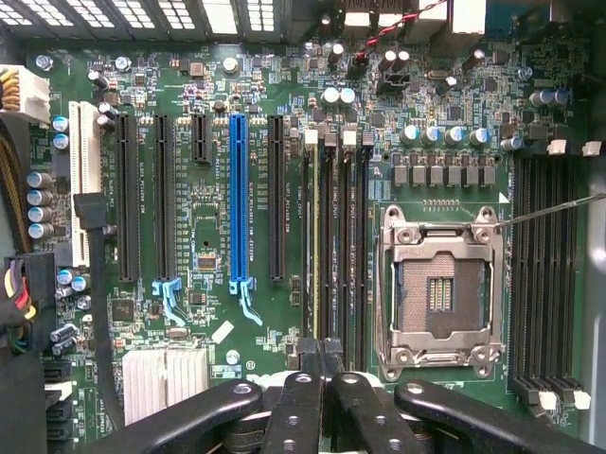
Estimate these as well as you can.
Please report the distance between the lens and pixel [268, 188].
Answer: 8.2 inches
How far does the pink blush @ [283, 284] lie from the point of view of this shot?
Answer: pink blush not found
